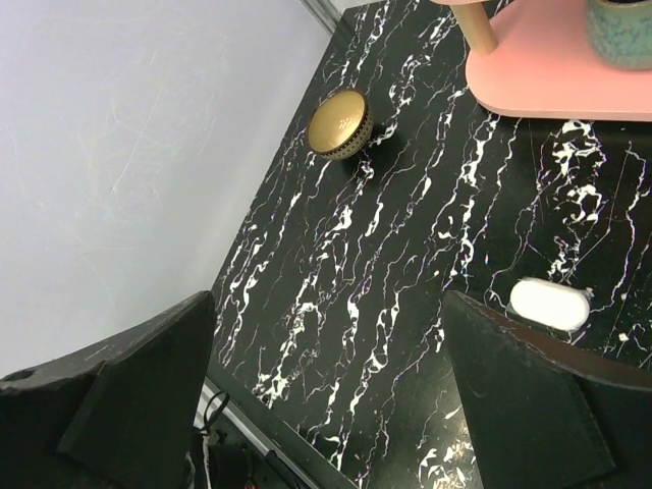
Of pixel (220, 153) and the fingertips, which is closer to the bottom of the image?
the fingertips
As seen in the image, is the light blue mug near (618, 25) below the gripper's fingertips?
no
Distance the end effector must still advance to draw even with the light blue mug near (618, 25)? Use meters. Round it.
0.28 m
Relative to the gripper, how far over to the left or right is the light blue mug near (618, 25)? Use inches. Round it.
right 10 in
